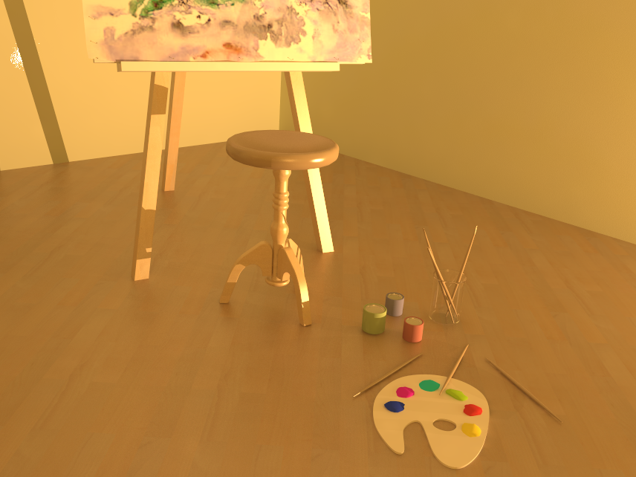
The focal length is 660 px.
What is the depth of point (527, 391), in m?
1.801
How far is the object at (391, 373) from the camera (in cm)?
183.1
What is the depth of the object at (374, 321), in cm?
205.9
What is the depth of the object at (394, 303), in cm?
217.9
